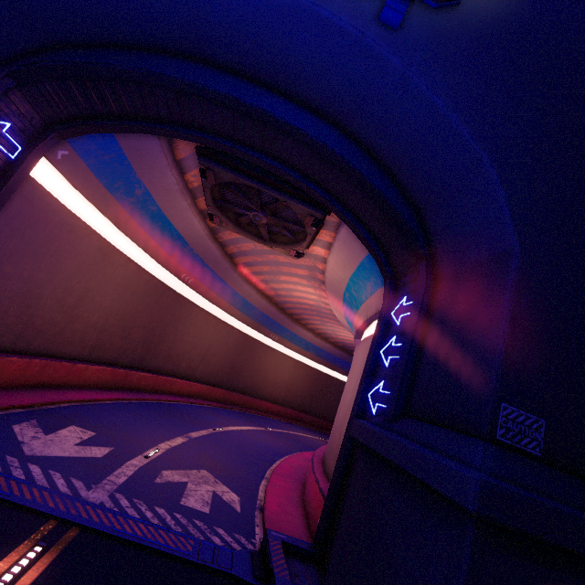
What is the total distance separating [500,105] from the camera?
6852mm

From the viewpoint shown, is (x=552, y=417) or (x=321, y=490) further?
(x=321, y=490)

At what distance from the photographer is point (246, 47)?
314 inches

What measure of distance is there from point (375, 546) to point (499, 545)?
8.42 ft

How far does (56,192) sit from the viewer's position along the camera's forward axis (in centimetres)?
1204

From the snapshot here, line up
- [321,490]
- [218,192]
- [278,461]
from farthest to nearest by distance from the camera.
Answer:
[278,461], [218,192], [321,490]

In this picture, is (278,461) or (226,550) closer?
(226,550)

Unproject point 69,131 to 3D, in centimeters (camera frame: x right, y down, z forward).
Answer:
(-745, -538, 975)

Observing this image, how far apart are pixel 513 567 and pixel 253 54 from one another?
11.9 m

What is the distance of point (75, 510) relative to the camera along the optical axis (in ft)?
21.9

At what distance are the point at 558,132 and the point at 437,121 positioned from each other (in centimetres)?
295

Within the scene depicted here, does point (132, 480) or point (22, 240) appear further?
point (22, 240)

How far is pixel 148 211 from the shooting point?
15.9m

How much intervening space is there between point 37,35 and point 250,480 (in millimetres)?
16445

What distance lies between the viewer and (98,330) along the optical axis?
16.9m

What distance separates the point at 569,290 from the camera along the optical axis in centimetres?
596

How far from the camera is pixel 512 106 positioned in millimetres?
6922

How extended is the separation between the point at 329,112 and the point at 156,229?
1270 centimetres

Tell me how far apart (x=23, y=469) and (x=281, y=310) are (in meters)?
26.0

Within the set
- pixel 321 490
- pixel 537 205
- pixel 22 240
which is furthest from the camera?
pixel 22 240

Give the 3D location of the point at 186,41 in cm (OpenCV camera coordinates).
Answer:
(-294, -700, 816)

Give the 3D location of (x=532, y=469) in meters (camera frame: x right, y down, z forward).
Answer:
(3.89, 2.87, 4.75)

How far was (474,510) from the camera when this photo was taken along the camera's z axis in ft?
12.8
